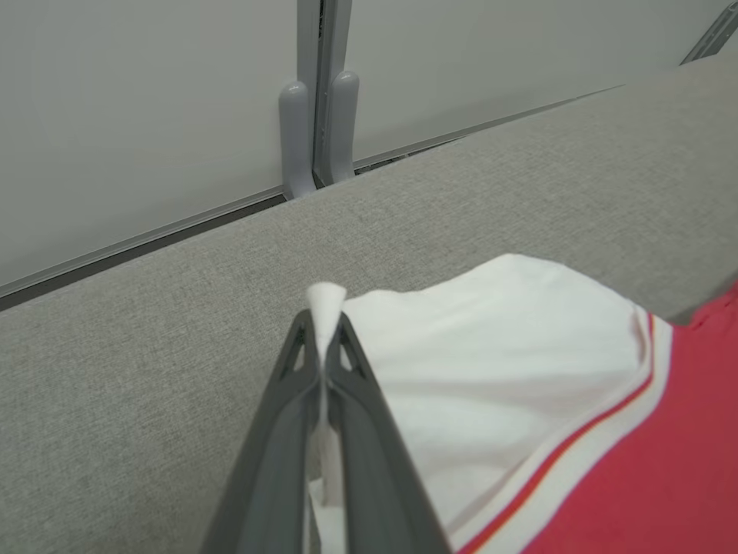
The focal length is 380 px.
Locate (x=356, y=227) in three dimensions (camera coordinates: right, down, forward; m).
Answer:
(-0.007, -0.027, 0.204)

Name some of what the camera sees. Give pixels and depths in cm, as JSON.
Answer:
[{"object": "sleeve", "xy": [500, 338], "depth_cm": 16.2}]

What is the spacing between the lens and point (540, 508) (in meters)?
0.129

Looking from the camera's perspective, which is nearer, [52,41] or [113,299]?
[113,299]

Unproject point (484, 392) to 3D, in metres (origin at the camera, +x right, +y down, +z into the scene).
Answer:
(0.045, 0.045, 0.148)

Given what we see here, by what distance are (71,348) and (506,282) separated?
19.9 cm

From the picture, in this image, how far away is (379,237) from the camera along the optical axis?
0.201 metres

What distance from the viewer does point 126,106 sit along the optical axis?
14.03 inches

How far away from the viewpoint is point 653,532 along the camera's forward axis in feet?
0.421

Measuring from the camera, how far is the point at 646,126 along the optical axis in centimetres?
29.3

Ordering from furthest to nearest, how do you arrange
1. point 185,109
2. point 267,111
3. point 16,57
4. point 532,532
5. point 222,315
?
1. point 267,111
2. point 185,109
3. point 16,57
4. point 222,315
5. point 532,532

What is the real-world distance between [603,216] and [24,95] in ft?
1.513

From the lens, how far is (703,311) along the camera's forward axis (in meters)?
0.186

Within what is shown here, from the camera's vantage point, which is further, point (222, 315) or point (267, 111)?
point (267, 111)

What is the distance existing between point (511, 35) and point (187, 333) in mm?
636

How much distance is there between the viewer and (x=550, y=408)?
149 millimetres

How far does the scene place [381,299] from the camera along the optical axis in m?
0.167

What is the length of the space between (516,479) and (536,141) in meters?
0.221
